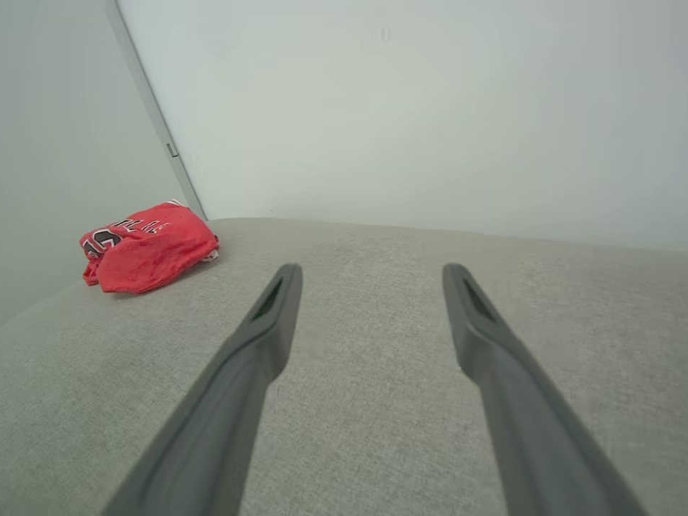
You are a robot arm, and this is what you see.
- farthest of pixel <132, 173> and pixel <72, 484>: pixel <132, 173>
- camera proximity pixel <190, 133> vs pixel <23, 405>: pixel <23, 405>
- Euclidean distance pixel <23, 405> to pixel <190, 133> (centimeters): 74.0
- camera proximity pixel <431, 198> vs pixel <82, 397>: pixel <82, 397>
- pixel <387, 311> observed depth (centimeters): 30.3
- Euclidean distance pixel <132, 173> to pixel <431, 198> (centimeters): 72.7
